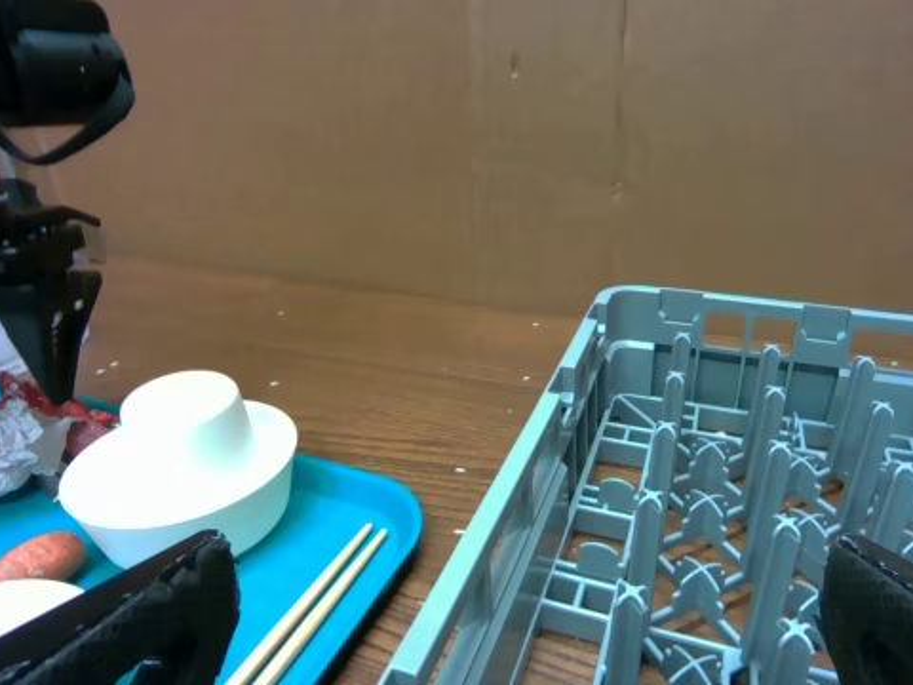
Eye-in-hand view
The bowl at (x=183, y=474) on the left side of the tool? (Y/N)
Y
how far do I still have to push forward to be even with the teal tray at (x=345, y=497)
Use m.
Roughly 0.238 meters
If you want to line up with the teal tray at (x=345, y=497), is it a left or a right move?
Left
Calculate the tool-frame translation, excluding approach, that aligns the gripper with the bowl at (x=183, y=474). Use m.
Left: 0.180 meters, down: 0.125 meters
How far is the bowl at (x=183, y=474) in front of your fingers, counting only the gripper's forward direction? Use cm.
Roughly 18.8 centimeters
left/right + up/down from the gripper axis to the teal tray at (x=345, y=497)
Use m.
Left: 0.116 meters, down: 0.179 meters
